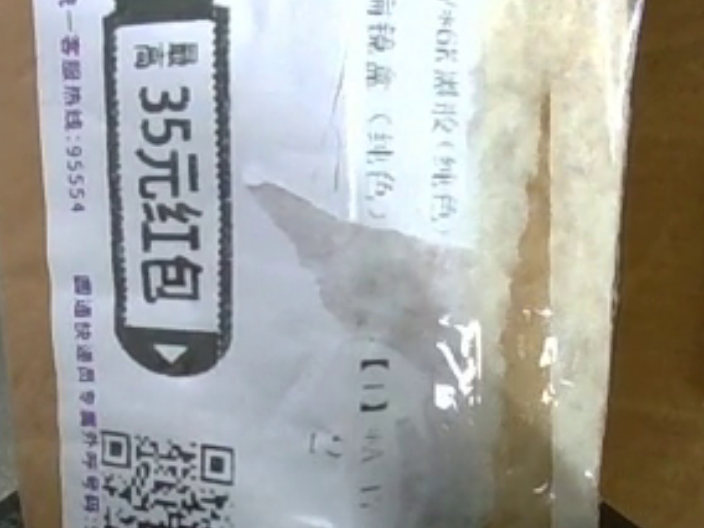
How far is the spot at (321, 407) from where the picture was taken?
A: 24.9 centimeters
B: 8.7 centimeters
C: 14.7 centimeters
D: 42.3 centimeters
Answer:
B: 8.7 centimeters
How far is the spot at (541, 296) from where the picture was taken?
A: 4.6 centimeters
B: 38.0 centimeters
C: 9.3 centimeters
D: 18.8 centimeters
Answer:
C: 9.3 centimeters
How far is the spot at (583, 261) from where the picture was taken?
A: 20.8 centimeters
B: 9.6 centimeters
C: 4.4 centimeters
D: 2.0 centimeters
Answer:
B: 9.6 centimeters
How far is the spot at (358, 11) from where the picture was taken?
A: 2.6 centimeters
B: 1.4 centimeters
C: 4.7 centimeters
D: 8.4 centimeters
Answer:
D: 8.4 centimeters
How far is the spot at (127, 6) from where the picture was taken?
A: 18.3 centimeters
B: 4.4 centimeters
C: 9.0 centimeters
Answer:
C: 9.0 centimeters
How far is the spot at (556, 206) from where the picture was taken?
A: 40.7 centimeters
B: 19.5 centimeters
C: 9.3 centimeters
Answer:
C: 9.3 centimeters
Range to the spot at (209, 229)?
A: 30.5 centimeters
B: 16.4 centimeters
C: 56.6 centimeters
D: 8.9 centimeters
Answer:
D: 8.9 centimeters
